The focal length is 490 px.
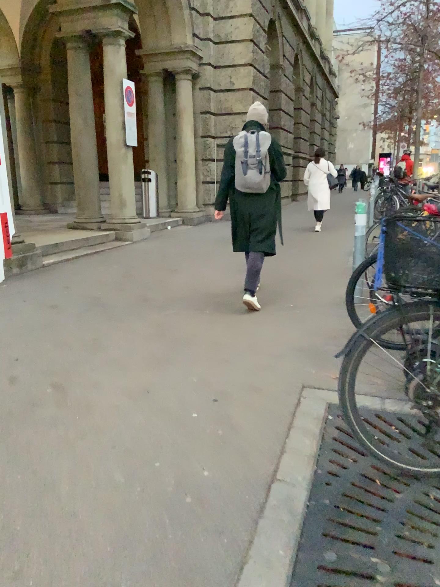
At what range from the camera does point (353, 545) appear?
5.33 feet

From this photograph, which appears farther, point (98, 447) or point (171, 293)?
point (171, 293)

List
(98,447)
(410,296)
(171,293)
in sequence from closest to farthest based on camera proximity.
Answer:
(410,296) < (98,447) < (171,293)

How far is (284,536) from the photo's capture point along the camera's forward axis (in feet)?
5.45

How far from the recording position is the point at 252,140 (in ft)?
13.7

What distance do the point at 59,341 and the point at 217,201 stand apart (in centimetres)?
197

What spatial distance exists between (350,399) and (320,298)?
254 cm

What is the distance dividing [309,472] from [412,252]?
3.22ft

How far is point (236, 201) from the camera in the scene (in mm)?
4332

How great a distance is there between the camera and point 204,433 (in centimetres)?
227

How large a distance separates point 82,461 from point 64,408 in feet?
1.64

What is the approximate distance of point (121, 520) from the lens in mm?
1715

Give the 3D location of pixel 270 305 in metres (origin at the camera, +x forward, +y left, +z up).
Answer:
(4.35, -0.46, -0.16)

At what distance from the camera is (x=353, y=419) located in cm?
207

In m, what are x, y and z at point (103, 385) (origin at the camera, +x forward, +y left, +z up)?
(2.77, 0.66, -0.56)

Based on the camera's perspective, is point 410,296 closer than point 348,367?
Yes

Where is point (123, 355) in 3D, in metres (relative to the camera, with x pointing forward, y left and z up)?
(3.21, 0.63, -0.45)

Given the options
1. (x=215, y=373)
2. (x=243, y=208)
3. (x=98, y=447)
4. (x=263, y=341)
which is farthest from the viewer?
(x=243, y=208)

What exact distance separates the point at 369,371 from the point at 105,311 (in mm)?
2242

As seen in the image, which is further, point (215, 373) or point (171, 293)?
point (171, 293)

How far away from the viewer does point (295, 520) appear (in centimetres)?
174

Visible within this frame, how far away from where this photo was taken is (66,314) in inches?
160

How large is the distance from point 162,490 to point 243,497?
1.01 ft
